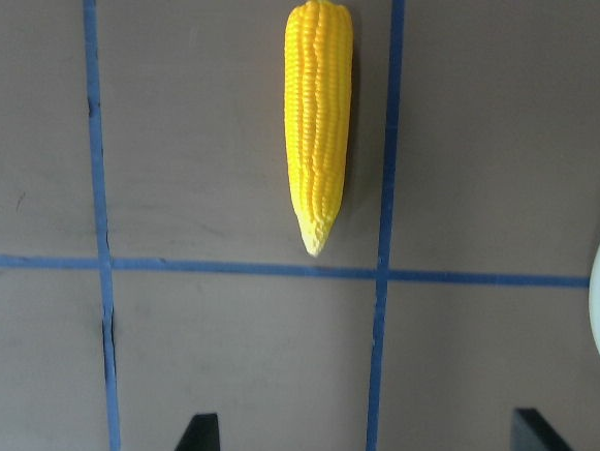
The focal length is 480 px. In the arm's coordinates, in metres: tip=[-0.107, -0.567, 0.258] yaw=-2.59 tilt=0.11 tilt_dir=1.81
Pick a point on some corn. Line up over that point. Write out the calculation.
Corn: at (319, 30)
Where the gripper would land: (348, 256)
Gap right in the image ≈ -0.020 m
Gap up in the image ≈ 0.167 m
Image right, in the arm's axes = (cos(yaw), sin(yaw)) = (cos(-2.59), sin(-2.59)) = (-0.852, -0.524)
Image up, in the arm's axes = (-sin(yaw), cos(yaw)) = (0.524, -0.852)
Move = gap right × image right + gap up × image up = -0.020 × (-0.852, -0.524) + 0.167 × (0.524, -0.852) = (0.105, -0.132) m
Target = tip + move = (-0.107, -0.567) + (0.105, -0.132) = (-0.002, -0.699) m
Length of the move = √(0.105² + (-0.132)²) = 0.169 m
Lined up to begin with (within 0.02 m)? 0.169 ≥ 0.02, so no
